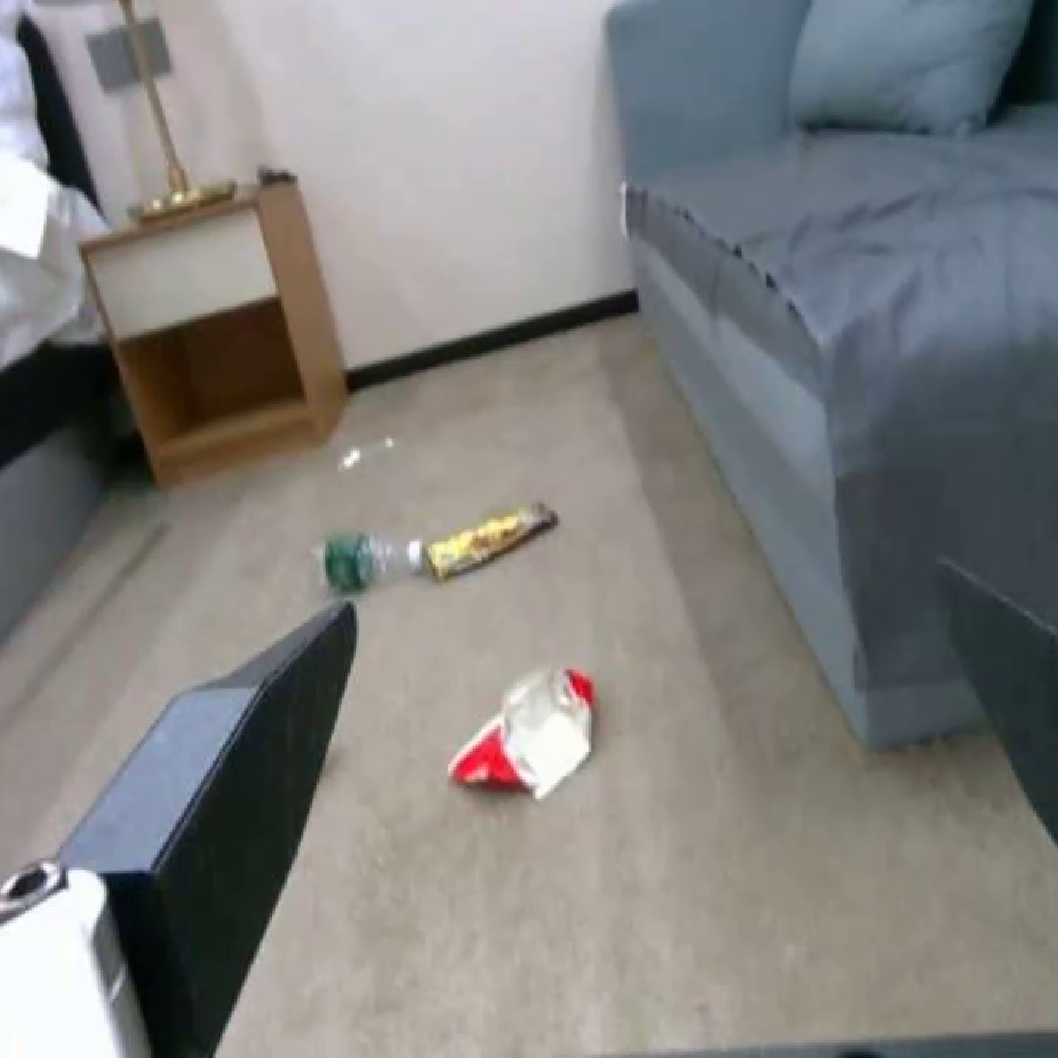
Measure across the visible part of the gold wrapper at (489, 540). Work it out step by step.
Physical size ≈ 20.8 cm
Opposite edges: (426, 566), (556, 514)
Apparent size = √((556 - 426)² + (566 - 514)²) = 140 px
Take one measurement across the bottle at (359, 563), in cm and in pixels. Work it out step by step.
Physical size ≈ 15.1 cm
Opposite edges: (322, 563), (423, 563)
Apparent size = 423 - 322 = 101 px
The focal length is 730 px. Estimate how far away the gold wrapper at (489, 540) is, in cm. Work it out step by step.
Distance from the camera = focal length · physical size / apparent size = 730 · 20.8 / 140 = 108.5 cm
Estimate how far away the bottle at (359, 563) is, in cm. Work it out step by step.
Distance from the camera = focal length · physical size / apparent size = 730 · 15.1 / 101 = 109.1 cm
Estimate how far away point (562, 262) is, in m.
1.972
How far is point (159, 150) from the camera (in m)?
1.777
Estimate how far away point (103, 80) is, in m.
1.724
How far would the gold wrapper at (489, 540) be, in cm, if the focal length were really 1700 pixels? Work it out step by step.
Distance from the camera = focal length · physical size / apparent size = 1700 · 20.8 / 140 = 252.6 cm
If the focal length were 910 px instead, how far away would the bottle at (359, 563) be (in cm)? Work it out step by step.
Distance from the camera = focal length · physical size / apparent size = 910 · 15.1 / 101 = 136.0 cm
